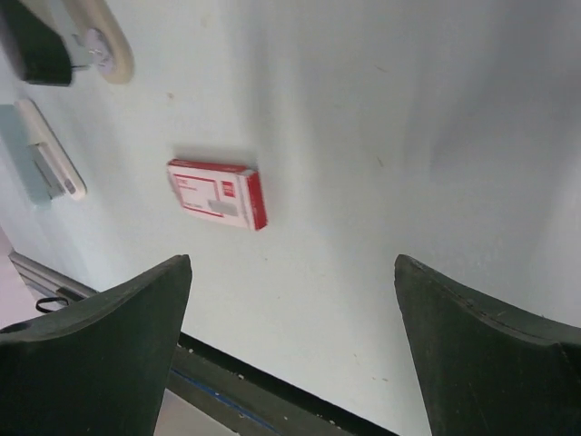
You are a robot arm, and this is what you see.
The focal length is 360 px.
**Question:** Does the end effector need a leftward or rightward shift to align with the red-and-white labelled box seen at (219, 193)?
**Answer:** left

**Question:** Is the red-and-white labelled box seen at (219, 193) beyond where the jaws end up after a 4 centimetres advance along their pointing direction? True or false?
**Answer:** true

